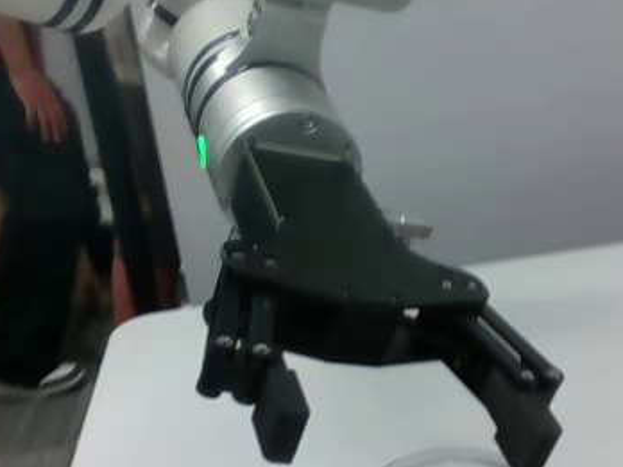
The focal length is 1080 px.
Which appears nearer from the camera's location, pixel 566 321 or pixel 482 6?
pixel 566 321

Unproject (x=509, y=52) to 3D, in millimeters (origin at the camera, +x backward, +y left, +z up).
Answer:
(-847, -152, 140)

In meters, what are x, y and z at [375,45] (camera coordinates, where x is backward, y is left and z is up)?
(-0.841, -0.049, 0.145)

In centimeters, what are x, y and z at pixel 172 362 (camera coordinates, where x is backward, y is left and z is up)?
(-71.6, 9.2, -8.6)

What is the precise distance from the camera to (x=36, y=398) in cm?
233.5

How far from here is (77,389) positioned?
92.68 inches

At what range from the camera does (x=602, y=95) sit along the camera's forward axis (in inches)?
33.95

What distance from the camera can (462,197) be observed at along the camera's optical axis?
892mm

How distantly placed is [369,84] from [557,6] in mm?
152

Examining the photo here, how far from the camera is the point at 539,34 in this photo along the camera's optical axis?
84.1 centimetres

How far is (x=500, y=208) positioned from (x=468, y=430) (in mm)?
347

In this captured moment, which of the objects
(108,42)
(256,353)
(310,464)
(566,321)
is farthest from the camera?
(108,42)

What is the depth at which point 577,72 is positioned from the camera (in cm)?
85.4

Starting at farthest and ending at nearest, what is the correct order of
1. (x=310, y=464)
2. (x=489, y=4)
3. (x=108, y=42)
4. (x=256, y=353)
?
(x=108, y=42) → (x=489, y=4) → (x=310, y=464) → (x=256, y=353)

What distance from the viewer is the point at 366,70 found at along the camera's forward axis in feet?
2.783

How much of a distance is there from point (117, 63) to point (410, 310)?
3.038 ft

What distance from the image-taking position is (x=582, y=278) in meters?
0.742

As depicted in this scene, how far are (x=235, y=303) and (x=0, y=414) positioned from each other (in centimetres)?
207.1

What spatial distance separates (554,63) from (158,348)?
14.85 inches

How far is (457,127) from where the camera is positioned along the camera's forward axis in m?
0.870

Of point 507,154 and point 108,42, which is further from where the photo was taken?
point 108,42

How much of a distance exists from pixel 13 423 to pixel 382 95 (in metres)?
1.623

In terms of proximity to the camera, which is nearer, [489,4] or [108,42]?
[489,4]
